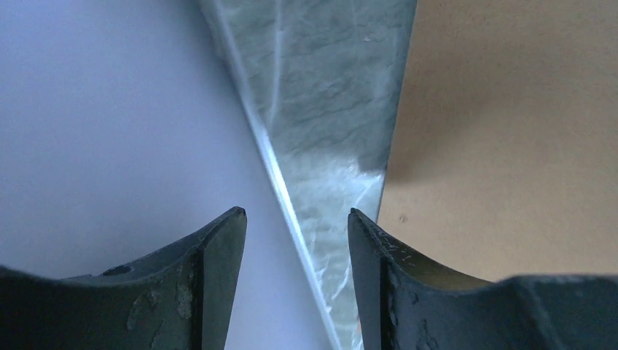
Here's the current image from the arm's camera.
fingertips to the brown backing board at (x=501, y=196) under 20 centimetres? Yes
